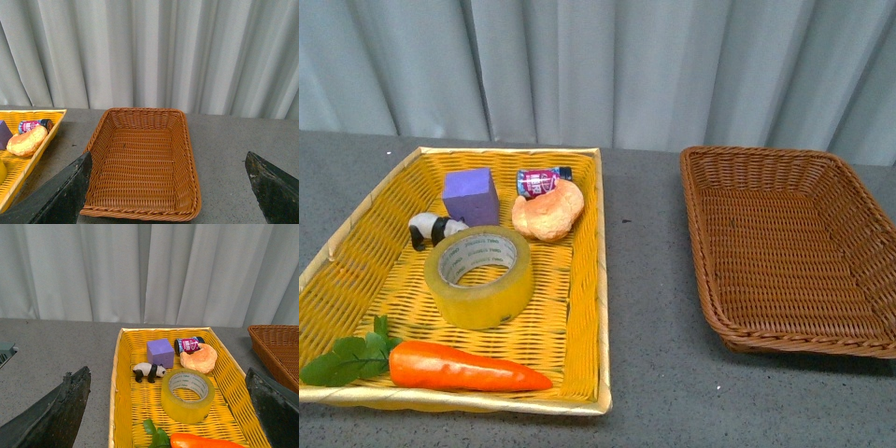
Operator: hmm, the brown basket seen at 140,158... left of my hand or right? Tell me briefly.
Robot: Should be left.
Operator: what's the forward distance to the brown basket seen at 140,158 from the fingertips along the tool axis
Tell me briefly.
Robot: 11.0 inches ahead.
Operator: Looking through the wrist camera, do I go up or down to face the brown basket seen at 140,158 head-on? Answer in a sentence.
Robot: Go down to aim at the brown basket seen at 140,158.
